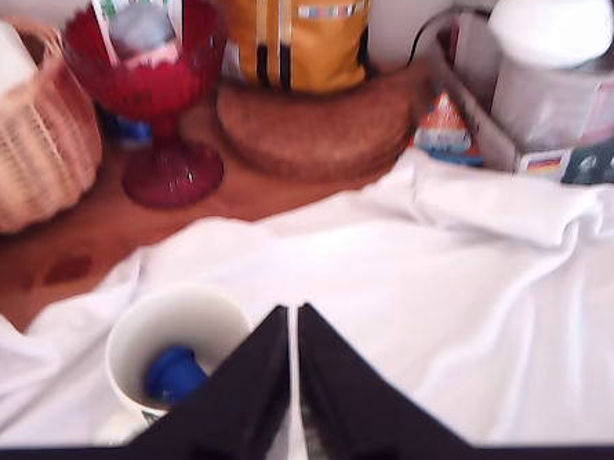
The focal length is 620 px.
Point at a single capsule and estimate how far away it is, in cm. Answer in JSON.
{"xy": [175, 373], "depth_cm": 36.9}
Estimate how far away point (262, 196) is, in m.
0.561
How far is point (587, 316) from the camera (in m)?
0.439
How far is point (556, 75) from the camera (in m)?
0.501
